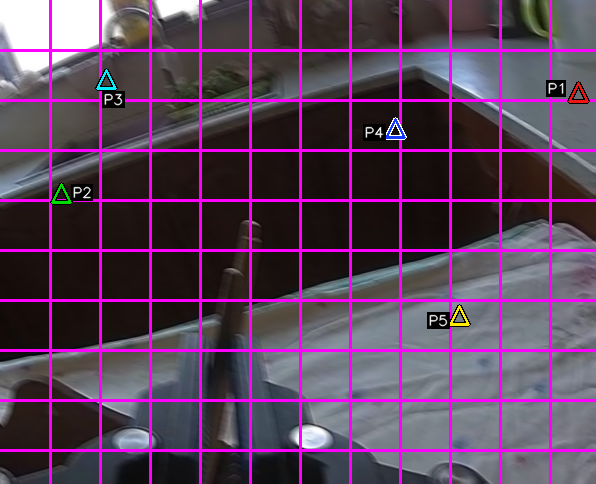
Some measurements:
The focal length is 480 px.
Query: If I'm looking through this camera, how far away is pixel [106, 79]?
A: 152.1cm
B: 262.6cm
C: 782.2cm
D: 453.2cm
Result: A
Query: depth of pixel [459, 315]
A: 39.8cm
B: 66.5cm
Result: A
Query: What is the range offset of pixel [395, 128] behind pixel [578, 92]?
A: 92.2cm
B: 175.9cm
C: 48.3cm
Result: C
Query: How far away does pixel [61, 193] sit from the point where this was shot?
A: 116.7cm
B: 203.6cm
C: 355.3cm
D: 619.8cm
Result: A
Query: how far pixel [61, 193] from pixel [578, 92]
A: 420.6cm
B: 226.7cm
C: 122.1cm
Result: C
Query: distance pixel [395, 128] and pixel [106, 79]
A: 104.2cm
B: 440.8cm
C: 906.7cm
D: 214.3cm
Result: A
